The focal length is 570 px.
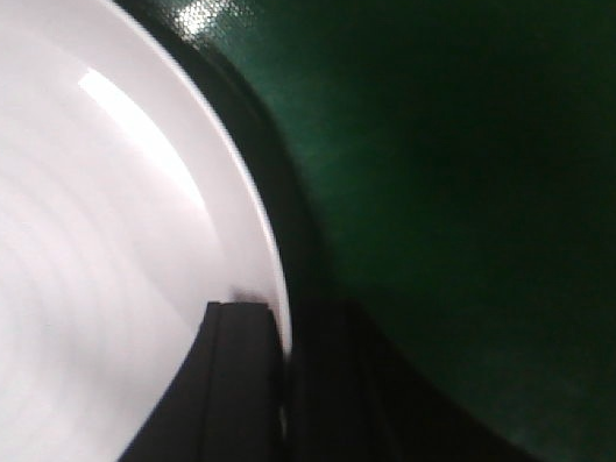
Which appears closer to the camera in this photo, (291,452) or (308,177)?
(291,452)

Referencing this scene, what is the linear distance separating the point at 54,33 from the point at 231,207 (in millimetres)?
53

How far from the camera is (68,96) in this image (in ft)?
0.406

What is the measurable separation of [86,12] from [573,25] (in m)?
0.098

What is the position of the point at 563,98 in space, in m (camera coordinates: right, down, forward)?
(0.053, -0.028, 0.122)

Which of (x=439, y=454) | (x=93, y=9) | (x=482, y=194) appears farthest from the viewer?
(x=482, y=194)

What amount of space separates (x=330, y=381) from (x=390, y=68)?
67mm

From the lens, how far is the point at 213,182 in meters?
0.120

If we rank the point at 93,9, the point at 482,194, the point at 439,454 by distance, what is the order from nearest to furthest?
the point at 439,454
the point at 93,9
the point at 482,194

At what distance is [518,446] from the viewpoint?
0.453 ft

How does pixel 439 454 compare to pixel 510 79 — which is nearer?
pixel 439 454

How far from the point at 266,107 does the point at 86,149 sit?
1.64 inches

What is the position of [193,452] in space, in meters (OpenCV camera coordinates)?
(-0.015, 0.029, 0.078)

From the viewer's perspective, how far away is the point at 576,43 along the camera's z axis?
0.394 feet

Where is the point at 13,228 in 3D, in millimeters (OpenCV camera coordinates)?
(-70, -1, 135)

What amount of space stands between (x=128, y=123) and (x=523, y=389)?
107mm

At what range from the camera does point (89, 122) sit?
12.5 centimetres

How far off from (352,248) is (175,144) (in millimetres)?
46

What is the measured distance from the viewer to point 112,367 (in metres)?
0.140

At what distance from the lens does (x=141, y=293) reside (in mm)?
135

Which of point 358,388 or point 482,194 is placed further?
point 482,194

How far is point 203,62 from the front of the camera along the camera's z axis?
0.126 m

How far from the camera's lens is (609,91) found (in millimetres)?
122
